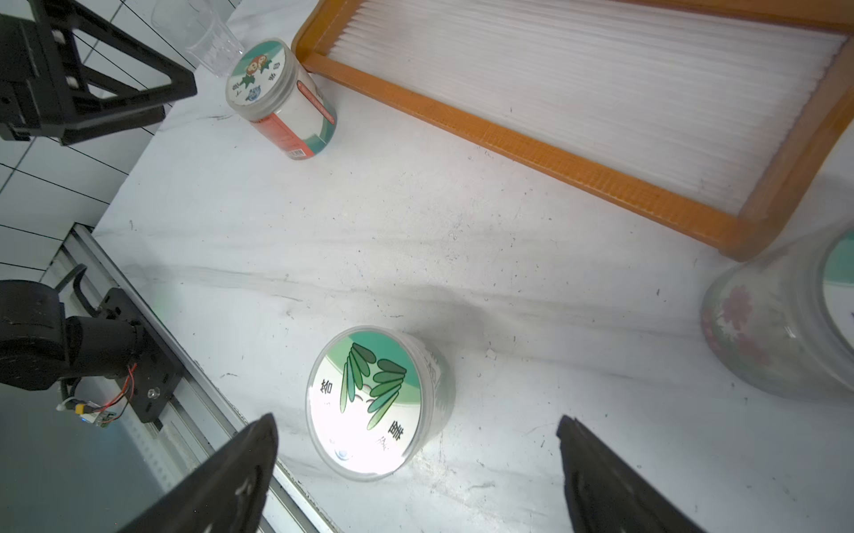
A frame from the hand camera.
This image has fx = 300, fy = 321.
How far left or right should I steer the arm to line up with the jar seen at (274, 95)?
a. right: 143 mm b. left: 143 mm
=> b
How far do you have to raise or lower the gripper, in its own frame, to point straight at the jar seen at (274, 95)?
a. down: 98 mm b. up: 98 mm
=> b
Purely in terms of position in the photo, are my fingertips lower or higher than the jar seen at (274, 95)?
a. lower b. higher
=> a
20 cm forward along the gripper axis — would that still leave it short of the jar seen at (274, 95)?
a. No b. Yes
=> b
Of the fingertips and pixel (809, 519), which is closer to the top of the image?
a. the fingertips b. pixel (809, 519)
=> a
